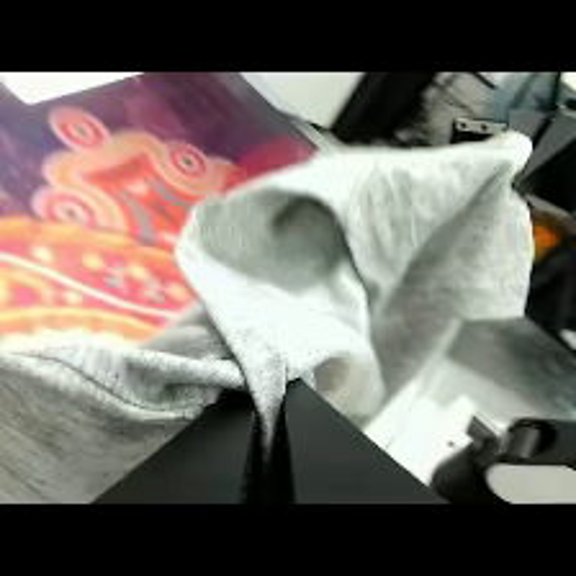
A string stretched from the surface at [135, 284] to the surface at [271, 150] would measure 0.443 metres.
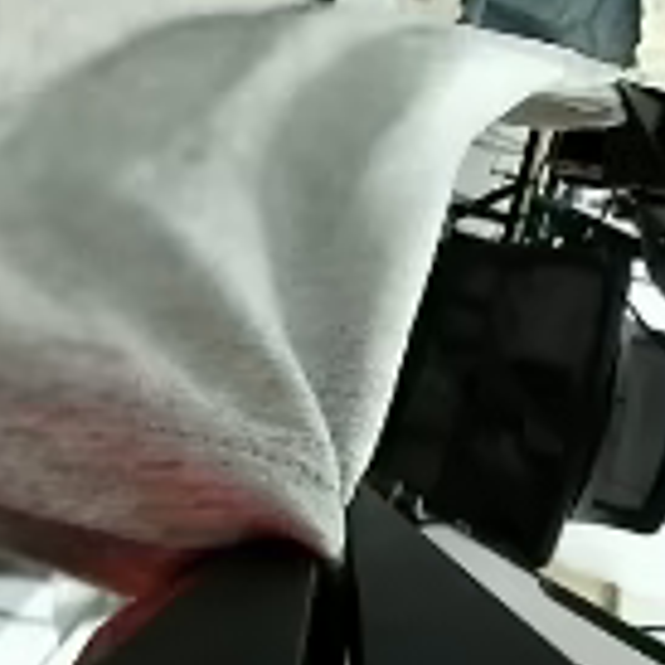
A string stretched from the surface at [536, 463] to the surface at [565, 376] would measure 0.140 metres.
